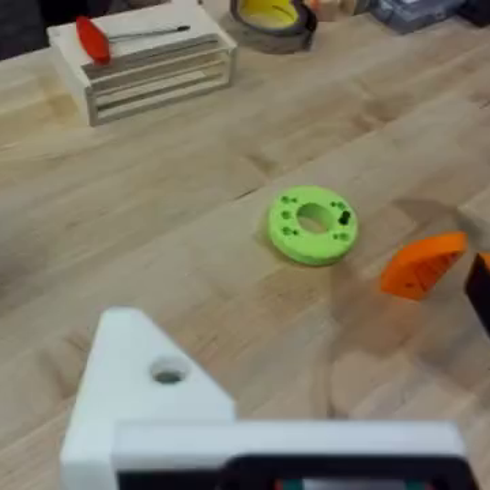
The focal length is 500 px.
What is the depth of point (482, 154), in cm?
59.5
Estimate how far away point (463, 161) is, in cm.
58.5
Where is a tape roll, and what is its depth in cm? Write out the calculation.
Pixel: (276, 22)
Edges: (236, 26), (316, 26)
Size in pixels = 316 - 236 = 80 px
Physical size ≈ 10.8 cm
Distance from the camera = focal length · physical size / size in pixels = 500 · 10.8 / 80 = 67.5 cm
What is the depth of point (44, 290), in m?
0.429
